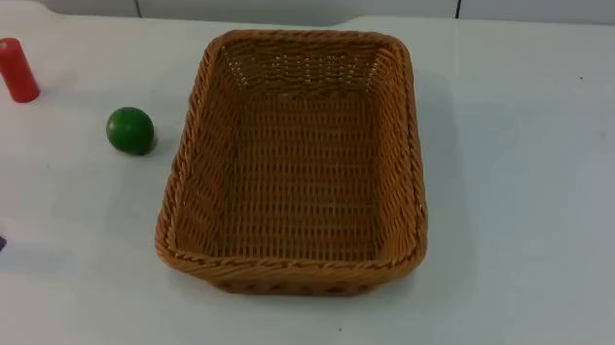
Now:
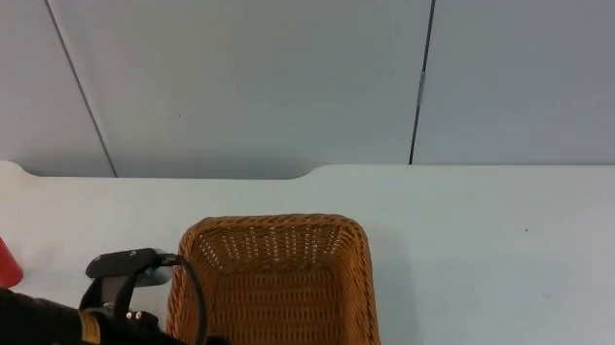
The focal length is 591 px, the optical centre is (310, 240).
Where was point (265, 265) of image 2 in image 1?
[294, 91]
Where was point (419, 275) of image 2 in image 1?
[462, 111]
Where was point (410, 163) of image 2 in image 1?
[456, 17]
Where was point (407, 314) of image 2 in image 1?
[447, 142]
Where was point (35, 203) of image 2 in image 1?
[57, 36]
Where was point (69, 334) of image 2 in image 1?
moved
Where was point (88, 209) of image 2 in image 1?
[110, 42]
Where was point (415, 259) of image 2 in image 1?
[457, 97]
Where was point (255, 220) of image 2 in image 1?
[287, 33]
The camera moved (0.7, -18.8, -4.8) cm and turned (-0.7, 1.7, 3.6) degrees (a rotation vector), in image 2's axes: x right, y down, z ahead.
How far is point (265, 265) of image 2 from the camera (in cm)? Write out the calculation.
Match in image 1: (294, 91)
Lens distortion: small
Corrected for the turn = (294, 91) rotated by (0.7, -1.7, -3.6) degrees = (267, 85)
Disparity in y = 85 - 265 = -180 px
Pixels from centre = 85 - 240 = -155 px
Depth = (focal length × move down - pixels from centre × move ahead) / disparity = (591 × (-18.8) - (-155) × (-4.8)) / (-180) = (-11110.8 - 744) / (-180) = -11854.8 / (-180) = 65.9 cm
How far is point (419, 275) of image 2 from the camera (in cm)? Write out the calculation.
Match in image 1: (462, 111)
Lens distortion: small
Corrected for the turn = (462, 111) rotated by (0.7, -1.7, -3.6) degrees = (435, 96)
Disparity in y = 96 - 275 = -179 px
Pixels from centre = 96 - 240 = -144 px
Depth = (focal length × move down - pixels from centre × move ahead) / disparity = (591 × (-18.8) - (-144) × (-4.8)) / (-179) = (-11110.8 - 691.2) / (-179) = -11802 / (-179) = 65.9 cm
